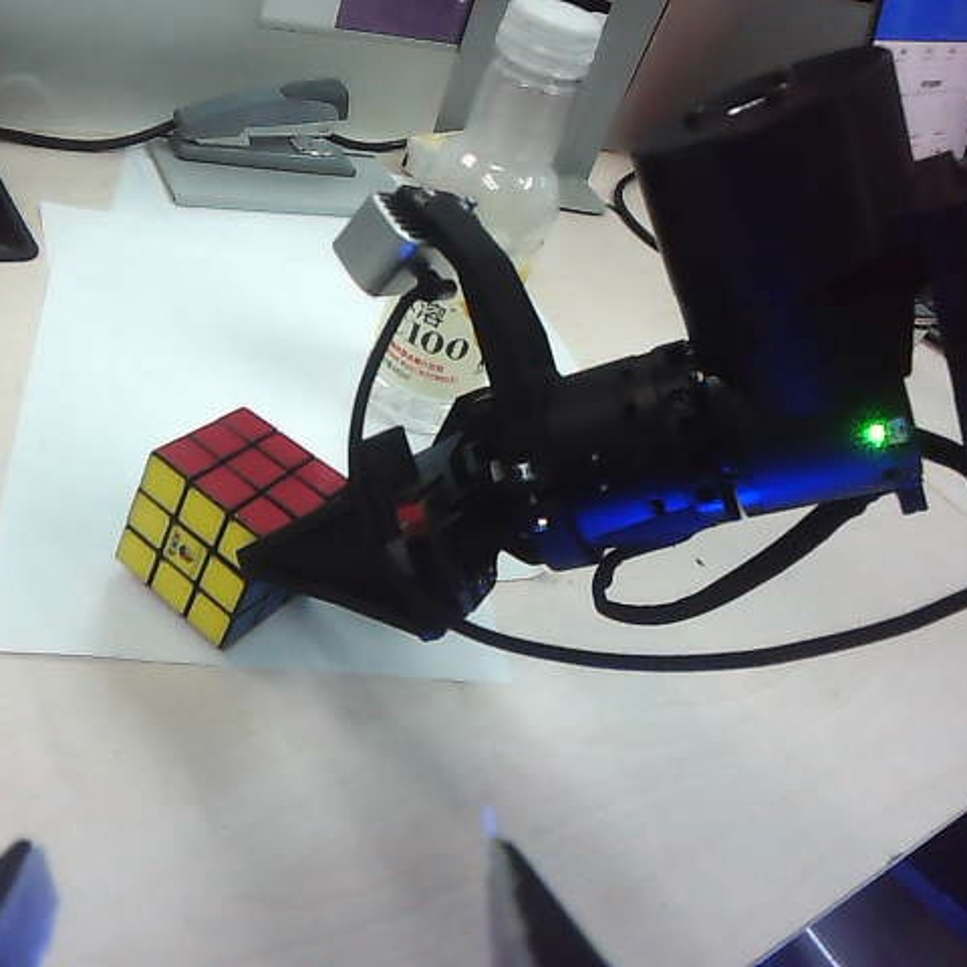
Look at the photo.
[request] Which of the bottle at <498, 162> or the cube at <228, 482> sits with a smaller gap to the image's lower border?
a: the bottle
b: the cube
[reply] b: the cube
[request] Seen from the reverse side of a transparent slide of this photo, which side of the cube at <228, 482> is the bottle at <498, 162> on: left or right?
a: left
b: right
[reply] a: left
[request] In a Cartesian frame with y pointing up over the image, would subtracting the y of the cube at <228, 482> from the y of the bottle at <498, 162> give a negative or positive number?
a: positive
b: negative
[reply] a: positive
[request] Would the cube at <228, 482> be cut away before the middle if you cropped the photo bit by bit from its left side?
a: no
b: yes
[reply] b: yes
